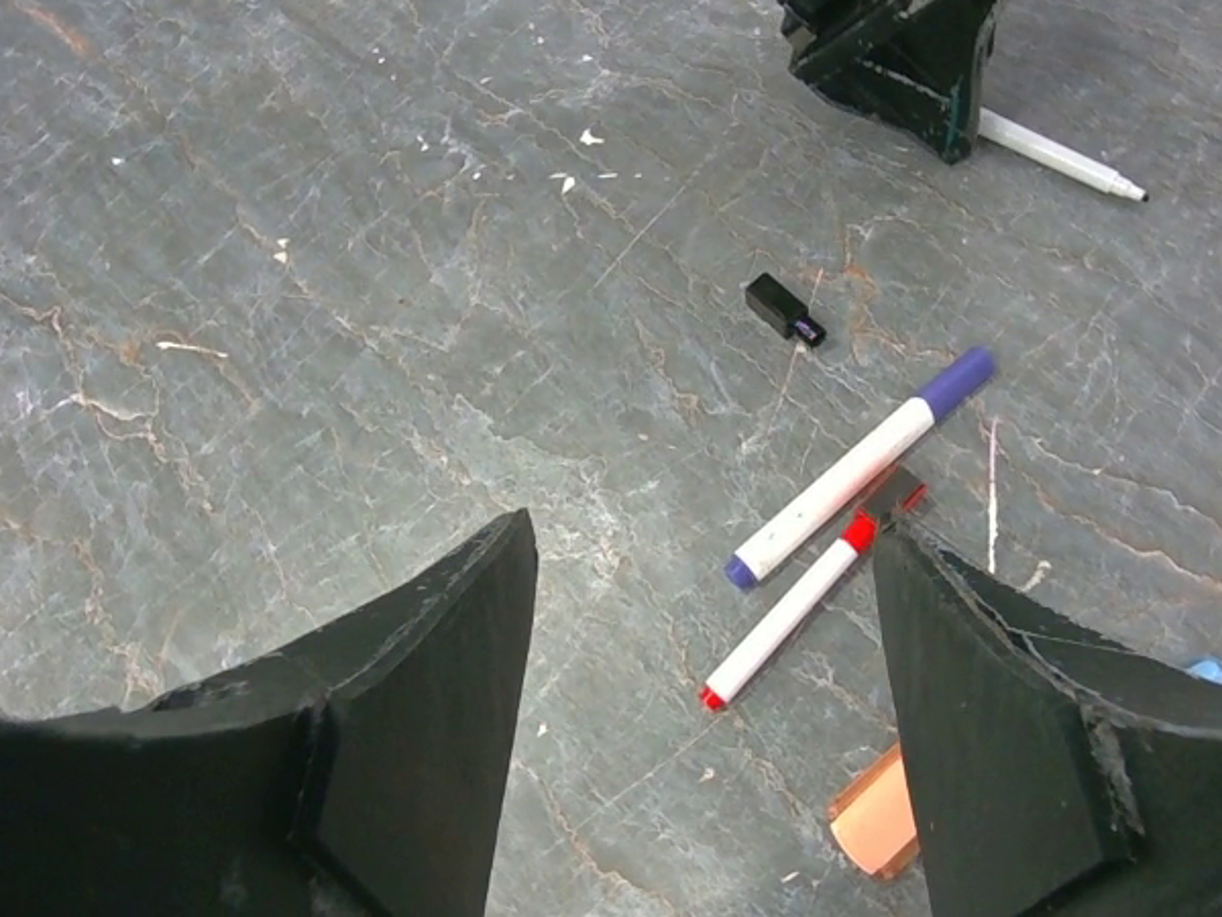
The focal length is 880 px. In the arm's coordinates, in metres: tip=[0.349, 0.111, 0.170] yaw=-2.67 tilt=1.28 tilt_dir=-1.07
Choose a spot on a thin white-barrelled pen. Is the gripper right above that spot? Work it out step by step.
Thin white-barrelled pen: pixel (996, 127)
Where the gripper would land: (744, 656)
Offset right in the image ≈ 0.105 m
Offset up in the image ≈ 0.209 m
Image right, in the arm's axes = (cos(yaw), sin(yaw)) = (cos(-2.67), sin(-2.67)) = (-0.891, -0.454)
Image up, in the arm's axes = (-sin(yaw), cos(yaw)) = (0.454, -0.891)
Move = offset right · image right + offset up · image up = 0.105 · (-0.891, -0.454) + 0.209 · (0.454, -0.891) = (0.001, -0.234) m
New position = tip + move = (0.349, 0.111) + (0.001, -0.234) = (0.350, -0.123) m
Length of the move = √(0.001² + (-0.234)²) = 0.234 m
Lined up (within 0.02 m)? 0.234 ≥ 0.02, so no
